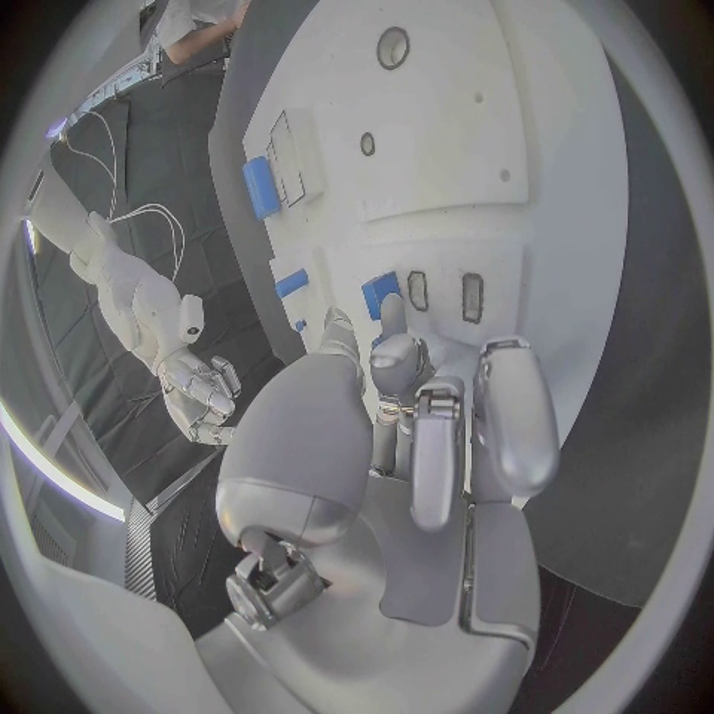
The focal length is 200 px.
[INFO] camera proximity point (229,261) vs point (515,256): point (515,256)
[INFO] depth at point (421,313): 5.2 inches
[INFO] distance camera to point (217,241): 32.7 inches
